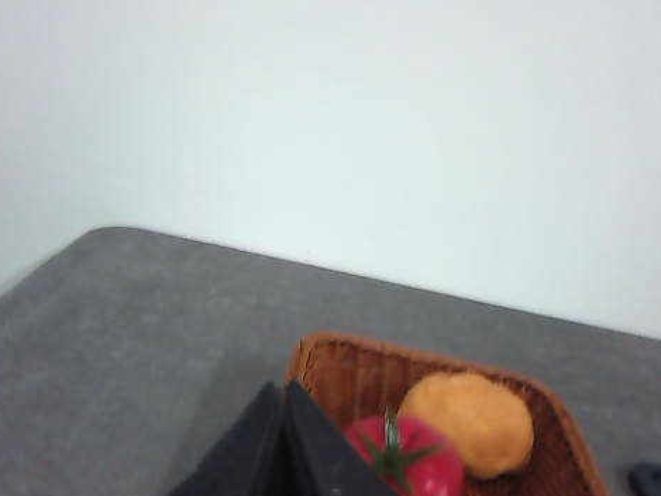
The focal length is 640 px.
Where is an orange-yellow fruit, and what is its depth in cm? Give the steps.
Pixel: (485, 419)
Edges: (426, 377), (526, 463)
Apparent size = sqrt((526 - 426)^2 + (463 - 377)^2) = 132 px
Actual size ≈ 8.5 cm
Depth = focal length * actual size / apparent size = 640 * 8.5 / 132 = 41.2 cm
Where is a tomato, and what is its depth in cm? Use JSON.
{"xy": [409, 454], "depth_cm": 34.2}
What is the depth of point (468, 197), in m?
0.73
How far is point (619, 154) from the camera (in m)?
0.69
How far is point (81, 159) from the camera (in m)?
0.76
